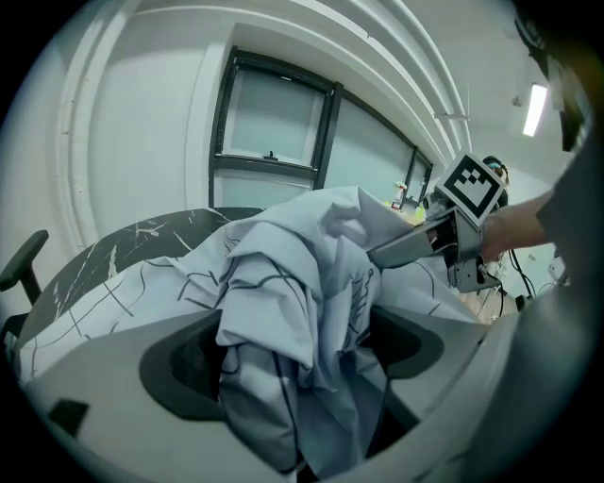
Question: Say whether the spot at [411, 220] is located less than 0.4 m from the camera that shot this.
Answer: No.

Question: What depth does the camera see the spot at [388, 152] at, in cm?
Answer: About 150.2 cm.

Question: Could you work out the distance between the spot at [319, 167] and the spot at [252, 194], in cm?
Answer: About 62.8 cm.

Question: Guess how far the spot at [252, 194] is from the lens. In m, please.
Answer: About 1.118 m.

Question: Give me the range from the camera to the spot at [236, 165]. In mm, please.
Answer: About 921 mm.

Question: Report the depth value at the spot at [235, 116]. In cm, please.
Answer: About 79.2 cm.

